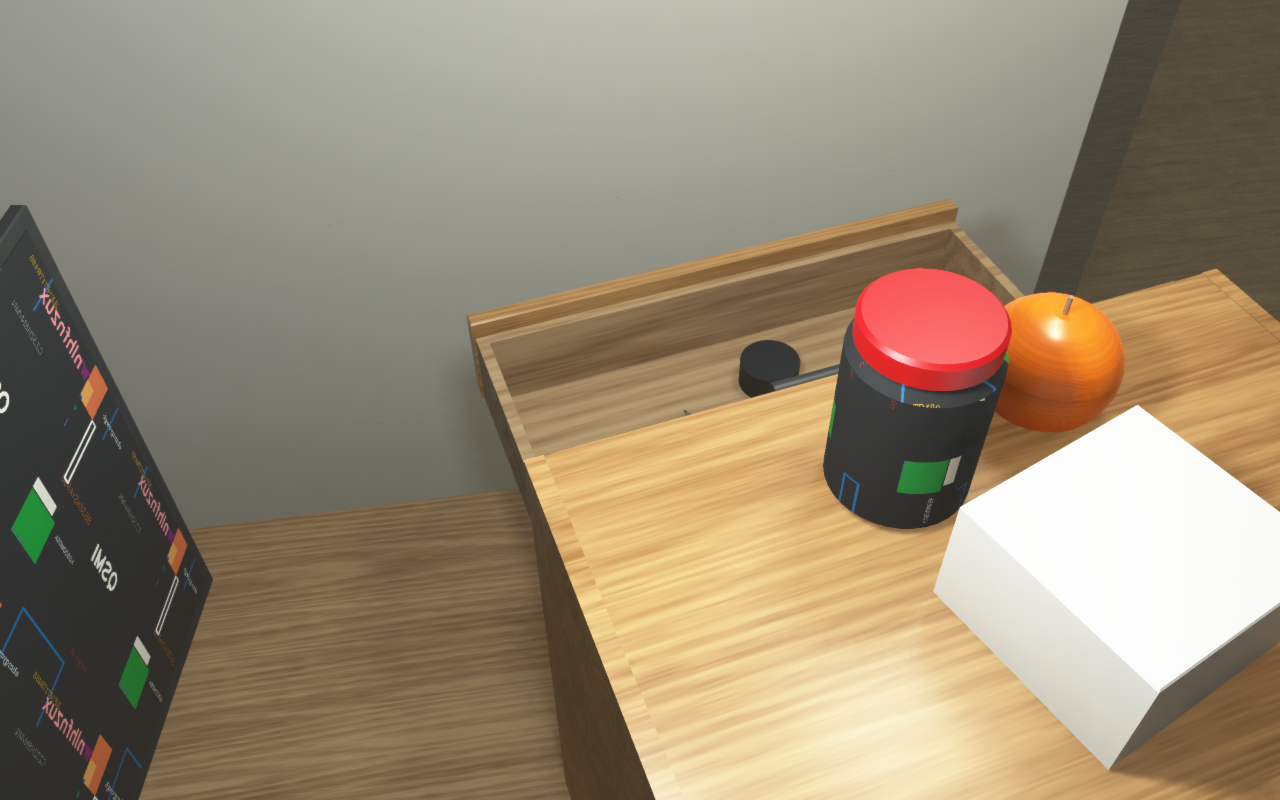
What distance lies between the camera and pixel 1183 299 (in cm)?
61.4

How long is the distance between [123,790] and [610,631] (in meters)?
0.356

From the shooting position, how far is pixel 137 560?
25.65 inches

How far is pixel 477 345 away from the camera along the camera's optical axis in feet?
2.489

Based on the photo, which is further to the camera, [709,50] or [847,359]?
[709,50]

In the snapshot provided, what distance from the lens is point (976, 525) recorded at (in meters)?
0.432

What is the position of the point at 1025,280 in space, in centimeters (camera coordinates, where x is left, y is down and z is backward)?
(-46.2, -14.3, -131.1)

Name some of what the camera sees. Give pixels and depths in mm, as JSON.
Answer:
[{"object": "cap", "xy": [766, 366], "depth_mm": 788}]

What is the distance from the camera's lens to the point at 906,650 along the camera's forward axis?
459mm

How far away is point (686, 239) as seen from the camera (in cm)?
118.8

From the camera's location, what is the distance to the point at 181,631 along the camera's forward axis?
0.712 meters

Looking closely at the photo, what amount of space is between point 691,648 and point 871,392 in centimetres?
13.1

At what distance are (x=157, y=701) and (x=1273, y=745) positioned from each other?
1.978 feet

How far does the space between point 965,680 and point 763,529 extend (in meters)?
0.109

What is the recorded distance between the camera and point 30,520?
540mm

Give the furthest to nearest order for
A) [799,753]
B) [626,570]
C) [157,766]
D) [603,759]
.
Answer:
[157,766], [603,759], [626,570], [799,753]

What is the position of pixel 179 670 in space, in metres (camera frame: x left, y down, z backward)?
(0.299, 0.176, -0.710)

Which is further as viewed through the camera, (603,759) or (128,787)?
(128,787)
